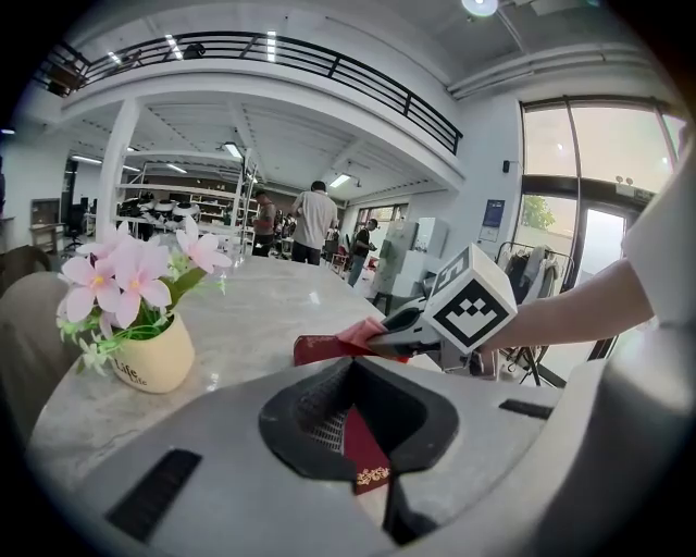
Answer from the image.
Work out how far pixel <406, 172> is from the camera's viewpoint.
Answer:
The camera sees pixel <406, 172> at a depth of 120.3 in.
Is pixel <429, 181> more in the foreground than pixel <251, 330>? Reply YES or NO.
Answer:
NO
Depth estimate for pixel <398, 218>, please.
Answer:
In camera coordinates, pixel <398, 218> has a depth of 162.3 in.
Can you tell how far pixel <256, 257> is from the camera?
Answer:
Looking through the camera, pixel <256, 257> is about 32.3 in away.
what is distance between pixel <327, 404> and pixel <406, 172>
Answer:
The distance of pixel <327, 404> from pixel <406, 172> is about 155.6 in.
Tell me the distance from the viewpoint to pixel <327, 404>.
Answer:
Judging by eye, pixel <327, 404> is 2.9 in from the camera.
